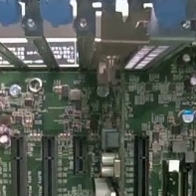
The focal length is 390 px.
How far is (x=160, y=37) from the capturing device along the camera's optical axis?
0.157m

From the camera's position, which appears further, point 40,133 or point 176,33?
point 40,133

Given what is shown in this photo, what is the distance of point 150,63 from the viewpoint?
0.233 metres

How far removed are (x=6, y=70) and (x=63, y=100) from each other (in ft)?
0.139

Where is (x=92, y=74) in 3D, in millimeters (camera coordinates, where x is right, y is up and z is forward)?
(-3, 16, 267)

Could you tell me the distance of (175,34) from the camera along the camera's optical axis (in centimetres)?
15.8

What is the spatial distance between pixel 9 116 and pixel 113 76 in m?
0.074

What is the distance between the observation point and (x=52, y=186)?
0.852 feet

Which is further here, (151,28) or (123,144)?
(123,144)

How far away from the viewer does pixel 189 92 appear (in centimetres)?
26.7

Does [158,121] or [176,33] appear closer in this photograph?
[176,33]

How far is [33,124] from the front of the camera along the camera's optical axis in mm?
262

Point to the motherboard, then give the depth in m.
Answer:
[69,105], 0.264 m

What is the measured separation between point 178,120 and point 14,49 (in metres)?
0.128

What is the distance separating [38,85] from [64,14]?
121mm

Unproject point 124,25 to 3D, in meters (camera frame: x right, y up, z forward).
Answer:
(0.010, 0.028, 0.155)

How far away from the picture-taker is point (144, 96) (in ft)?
0.873

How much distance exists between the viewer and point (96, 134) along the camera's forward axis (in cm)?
26.3
